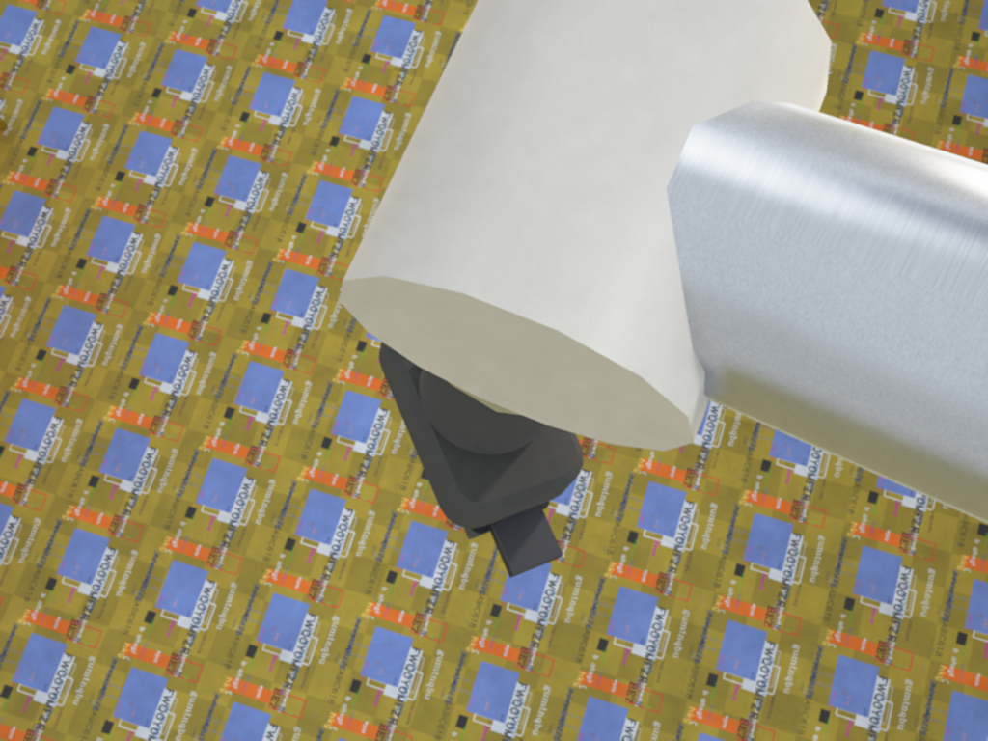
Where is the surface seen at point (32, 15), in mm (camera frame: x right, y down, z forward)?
(-771, -592, 1733)

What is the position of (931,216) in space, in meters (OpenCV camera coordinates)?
(0.090, -0.032, 0.213)

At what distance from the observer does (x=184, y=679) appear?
1.440 metres

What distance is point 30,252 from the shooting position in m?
1.619

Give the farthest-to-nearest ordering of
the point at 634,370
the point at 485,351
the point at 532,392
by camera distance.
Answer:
the point at 532,392, the point at 485,351, the point at 634,370

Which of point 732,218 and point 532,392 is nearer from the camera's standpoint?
point 732,218

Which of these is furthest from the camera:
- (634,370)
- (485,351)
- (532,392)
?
(532,392)

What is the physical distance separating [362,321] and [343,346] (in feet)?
4.236

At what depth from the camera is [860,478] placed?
147.7 cm

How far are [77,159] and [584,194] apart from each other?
5.303ft

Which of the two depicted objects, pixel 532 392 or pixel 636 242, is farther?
pixel 532 392

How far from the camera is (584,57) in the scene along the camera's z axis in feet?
0.768

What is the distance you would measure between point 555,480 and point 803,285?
19.2cm

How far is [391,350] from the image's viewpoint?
405 mm

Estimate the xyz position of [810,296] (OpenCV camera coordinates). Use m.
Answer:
(0.067, -0.015, 0.218)

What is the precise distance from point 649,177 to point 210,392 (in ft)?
4.586

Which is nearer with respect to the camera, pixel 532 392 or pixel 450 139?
pixel 450 139

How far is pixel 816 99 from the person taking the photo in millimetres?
271

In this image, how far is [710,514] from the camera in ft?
4.829

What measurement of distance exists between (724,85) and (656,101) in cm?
1.9

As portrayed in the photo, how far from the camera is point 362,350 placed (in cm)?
155.6

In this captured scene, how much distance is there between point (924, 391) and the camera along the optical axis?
211 millimetres
